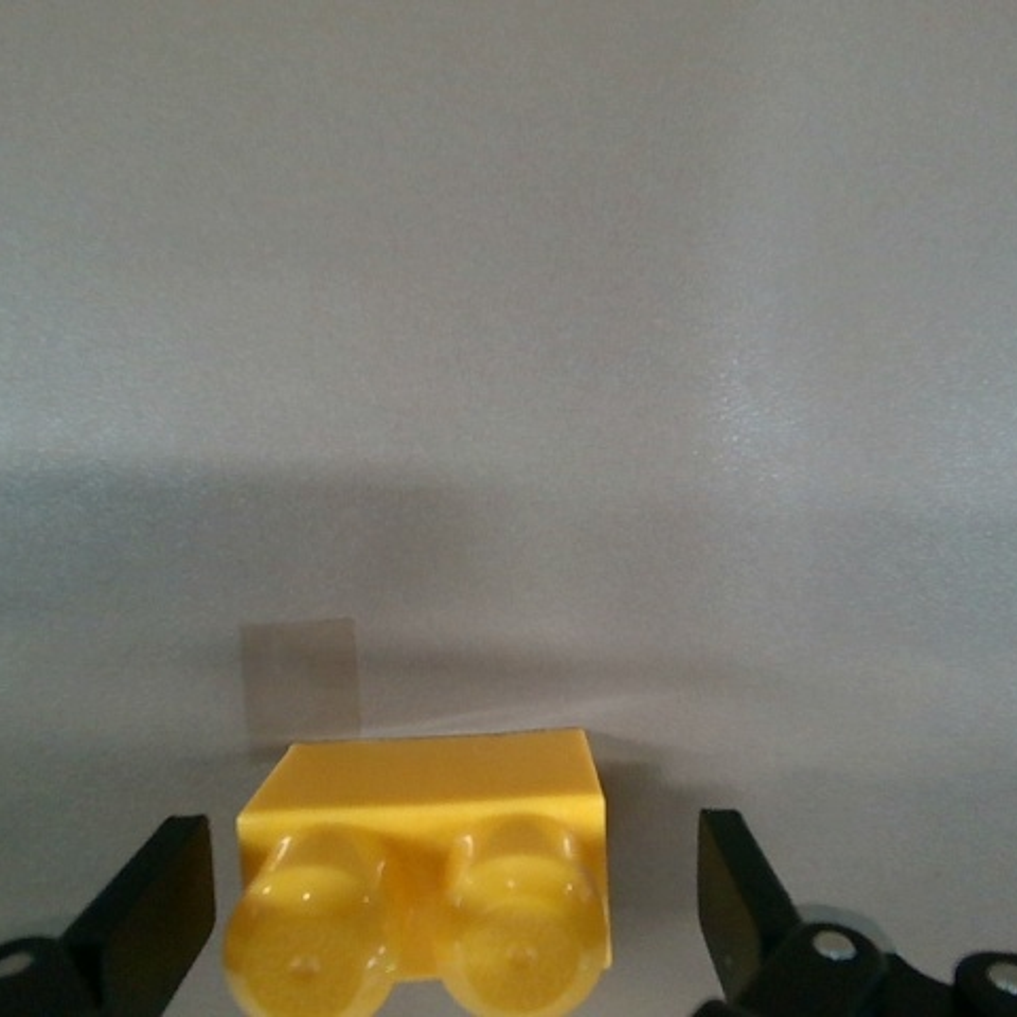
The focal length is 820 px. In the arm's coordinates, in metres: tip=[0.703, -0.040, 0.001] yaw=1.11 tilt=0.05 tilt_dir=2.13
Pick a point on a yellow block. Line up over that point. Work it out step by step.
Yellow block: at (403, 859)
Going straight down, the gripper lands at: (459, 828)
Error right in the picture ≈ -0.009 m
Error up in the picture ≈ 0.005 m (measured in the arm's xy plane; from this camera angle, the point appears below the landing spot)
Picture right, in the arm's axes = (cos(yaw), sin(yaw)) = (cos(1.11), sin(1.11)) = (0.445, 0.896)
Picture up, in the arm's axes = (-sin(yaw), cos(yaw)) = (-0.896, 0.445)
Move = error right * picture right + error up * picture up = -0.009 * (0.445, 0.896) + 0.005 * (-0.896, 0.445) = (-0.008, -0.006) m
Goal = tip + move = (0.703, -0.040) + (-0.008, -0.006) = (0.695, -0.046) m
Distance to move = sqrt((-0.008)^2 + (-0.006)^2) = 0.010 m
Lined up before moving (within 0.02 m)? 0.010 < 0.02, so yes
